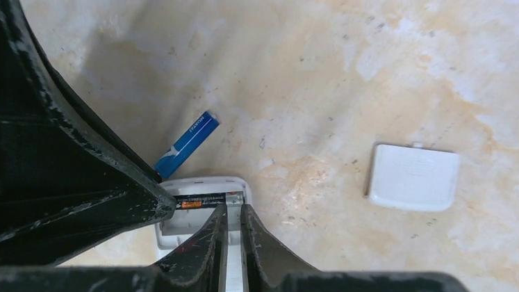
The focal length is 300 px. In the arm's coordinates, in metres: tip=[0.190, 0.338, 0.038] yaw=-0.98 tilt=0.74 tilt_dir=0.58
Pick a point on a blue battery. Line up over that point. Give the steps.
Blue battery: pixel (206, 123)
Spot straight below the gripper: (234, 205)
Gap right in the image ≈ -0.016 m
Gap up in the image ≈ 0.043 m
Image right, in the arm's axes = (cos(yaw), sin(yaw)) = (cos(-0.98), sin(-0.98)) = (0.557, -0.830)
Image up, in the arm's axes = (-sin(yaw), cos(yaw)) = (0.830, 0.557)
Move = gap right × image right + gap up × image up = -0.016 × (0.557, -0.830) + 0.043 × (0.830, 0.557) = (0.027, 0.037) m
Goal = tip + move = (0.190, 0.338) + (0.027, 0.037) = (0.217, 0.375) m
Length of the move = √(0.027² + 0.037²) = 0.046 m
Lined up before moving (within 0.02 m)? 0.046 ≥ 0.02, so no
